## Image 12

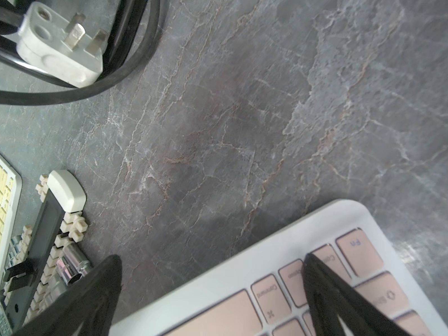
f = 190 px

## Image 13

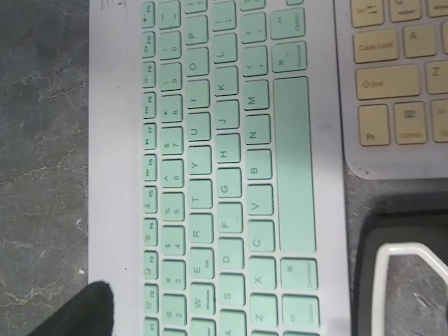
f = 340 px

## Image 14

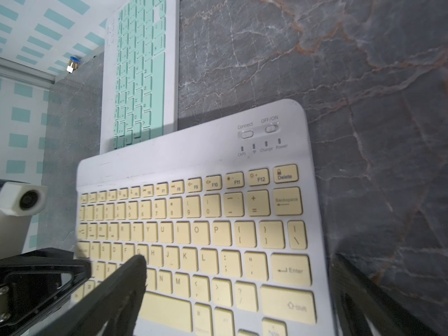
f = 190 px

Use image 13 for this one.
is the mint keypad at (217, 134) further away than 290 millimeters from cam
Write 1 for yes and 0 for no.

0

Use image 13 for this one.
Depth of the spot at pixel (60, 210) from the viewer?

Roughly 250 millimeters.

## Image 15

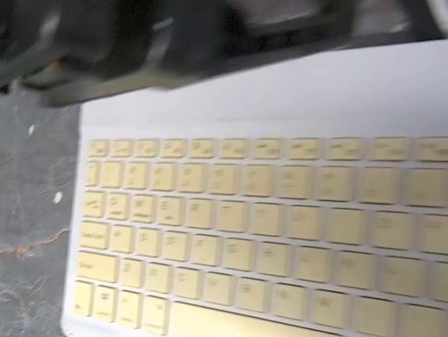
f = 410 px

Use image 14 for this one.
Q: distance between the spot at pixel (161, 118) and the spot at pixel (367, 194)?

Roughly 175 millimeters.

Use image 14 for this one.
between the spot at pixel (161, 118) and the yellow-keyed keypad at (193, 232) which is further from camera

The spot at pixel (161, 118).

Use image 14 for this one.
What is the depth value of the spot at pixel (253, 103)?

Roughly 131 millimeters.

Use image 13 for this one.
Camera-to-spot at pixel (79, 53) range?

Roughly 240 millimeters.

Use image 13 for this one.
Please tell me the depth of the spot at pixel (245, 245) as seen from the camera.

Roughly 198 millimeters.

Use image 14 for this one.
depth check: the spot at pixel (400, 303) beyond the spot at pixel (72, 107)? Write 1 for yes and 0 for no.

0

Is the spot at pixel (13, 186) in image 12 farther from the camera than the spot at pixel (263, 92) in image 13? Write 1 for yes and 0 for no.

1

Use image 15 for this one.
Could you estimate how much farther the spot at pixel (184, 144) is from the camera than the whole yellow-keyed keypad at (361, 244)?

Roughly 35 millimeters.

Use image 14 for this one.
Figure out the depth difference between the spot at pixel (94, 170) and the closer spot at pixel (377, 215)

Roughly 133 millimeters.

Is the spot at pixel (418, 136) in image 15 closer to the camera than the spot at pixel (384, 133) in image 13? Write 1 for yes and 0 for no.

0

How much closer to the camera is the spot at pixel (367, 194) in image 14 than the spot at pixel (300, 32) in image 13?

89 millimeters.

